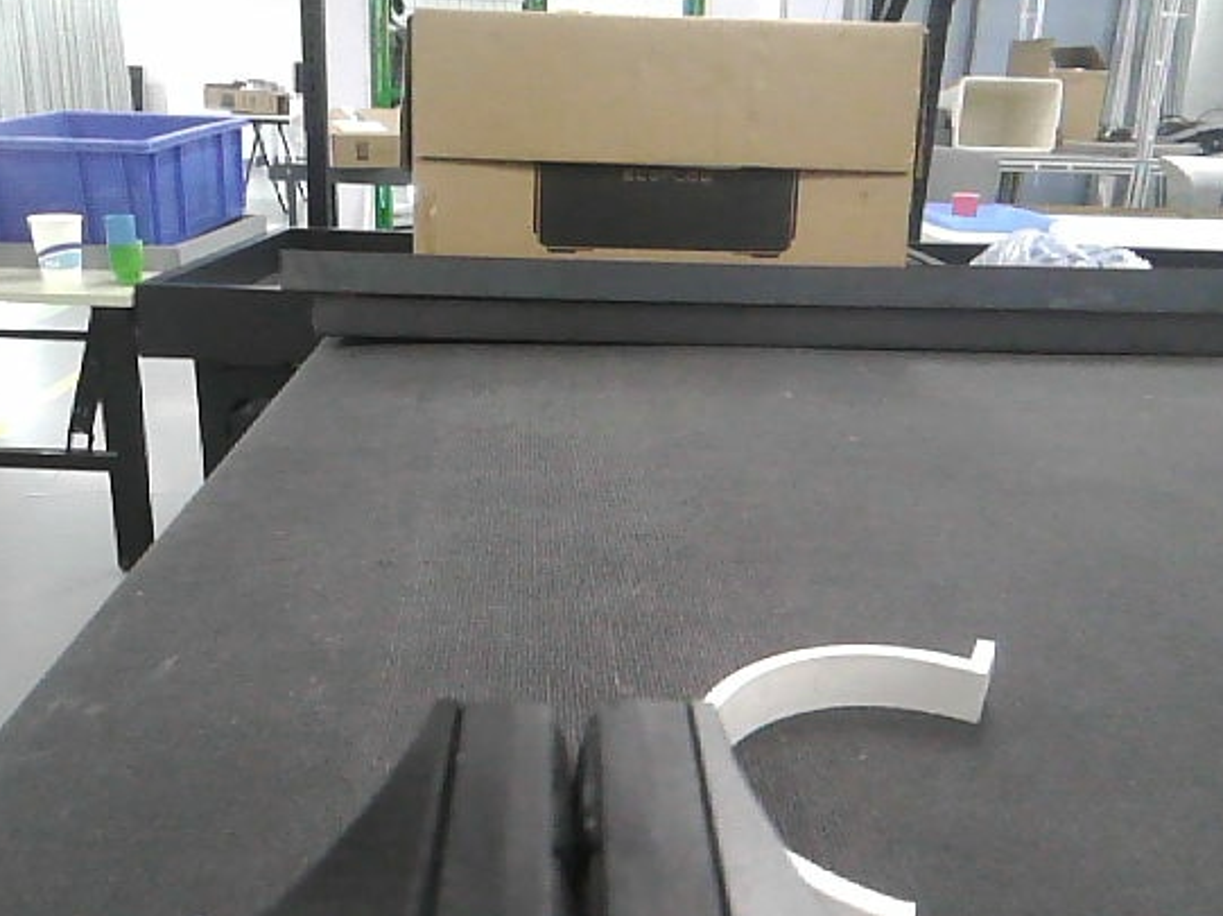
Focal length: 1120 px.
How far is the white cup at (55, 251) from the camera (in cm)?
142.4
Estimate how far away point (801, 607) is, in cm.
51.7
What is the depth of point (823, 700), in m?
0.433
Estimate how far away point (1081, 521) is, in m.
0.631
